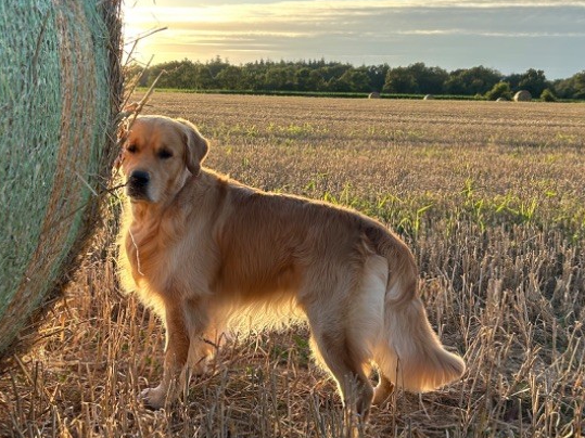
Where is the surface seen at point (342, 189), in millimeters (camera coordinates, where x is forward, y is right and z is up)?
(9787, 514, 308)

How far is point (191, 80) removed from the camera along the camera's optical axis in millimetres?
51815

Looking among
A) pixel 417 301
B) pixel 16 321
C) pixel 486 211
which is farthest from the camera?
pixel 486 211

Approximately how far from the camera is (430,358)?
421 centimetres

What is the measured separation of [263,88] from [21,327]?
5106 centimetres

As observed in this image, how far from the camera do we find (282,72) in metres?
56.9

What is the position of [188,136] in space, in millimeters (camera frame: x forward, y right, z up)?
(4442, -493, 392)

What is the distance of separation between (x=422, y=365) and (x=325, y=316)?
1.62 feet

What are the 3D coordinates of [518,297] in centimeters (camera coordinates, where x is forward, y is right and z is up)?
(571, 135, -47)

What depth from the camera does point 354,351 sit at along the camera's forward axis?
4082mm

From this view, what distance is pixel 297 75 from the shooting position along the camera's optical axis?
2238 inches

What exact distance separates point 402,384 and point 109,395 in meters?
1.30

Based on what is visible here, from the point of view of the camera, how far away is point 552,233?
25.1ft

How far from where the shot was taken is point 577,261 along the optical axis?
6895 mm

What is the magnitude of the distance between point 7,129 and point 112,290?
2.76m

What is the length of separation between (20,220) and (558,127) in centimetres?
2117

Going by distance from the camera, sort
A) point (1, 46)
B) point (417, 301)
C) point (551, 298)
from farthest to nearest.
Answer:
point (551, 298) → point (417, 301) → point (1, 46)

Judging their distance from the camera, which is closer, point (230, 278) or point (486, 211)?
point (230, 278)

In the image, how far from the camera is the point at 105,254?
6476 mm

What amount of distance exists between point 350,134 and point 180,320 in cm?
1366

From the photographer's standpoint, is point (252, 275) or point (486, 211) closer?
point (252, 275)

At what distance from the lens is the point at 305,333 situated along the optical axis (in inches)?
211

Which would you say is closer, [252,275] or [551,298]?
[252,275]
